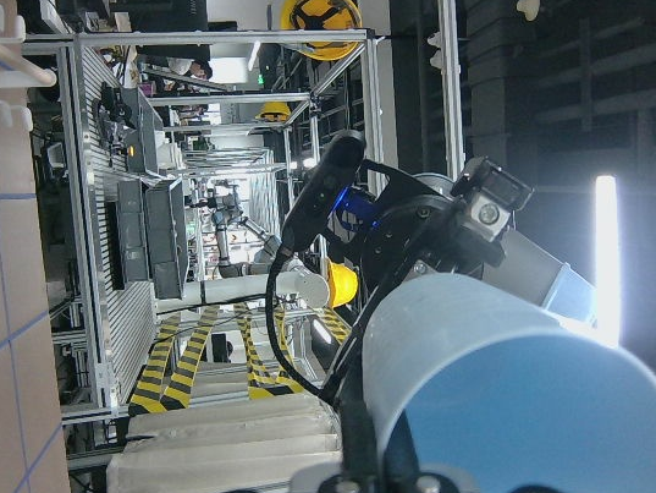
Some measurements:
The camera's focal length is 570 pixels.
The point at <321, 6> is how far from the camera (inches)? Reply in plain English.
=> The point at <321, 6> appears at a camera distance of 71.7 in.
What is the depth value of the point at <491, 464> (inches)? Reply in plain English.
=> Relative to the camera, the point at <491, 464> sits at a depth of 7.5 in.
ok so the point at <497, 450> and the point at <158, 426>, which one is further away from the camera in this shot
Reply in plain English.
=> Of the point at <497, 450> and the point at <158, 426>, the more distant from the viewpoint is the point at <158, 426>.
